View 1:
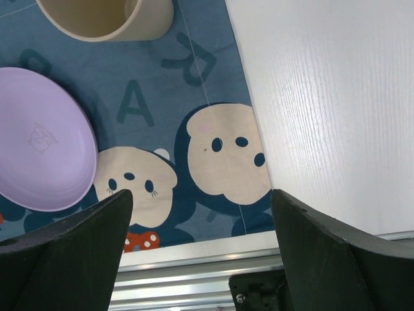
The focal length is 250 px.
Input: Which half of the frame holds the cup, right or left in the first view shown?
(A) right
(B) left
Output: B
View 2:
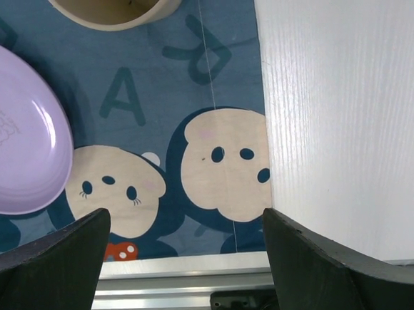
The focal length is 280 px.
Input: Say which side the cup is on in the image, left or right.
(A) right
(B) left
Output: B
